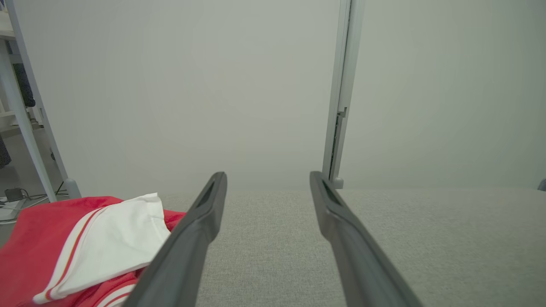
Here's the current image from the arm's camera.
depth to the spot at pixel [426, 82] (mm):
693
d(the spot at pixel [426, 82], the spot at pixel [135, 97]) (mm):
968
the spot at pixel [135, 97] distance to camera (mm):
661
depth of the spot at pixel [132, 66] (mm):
630
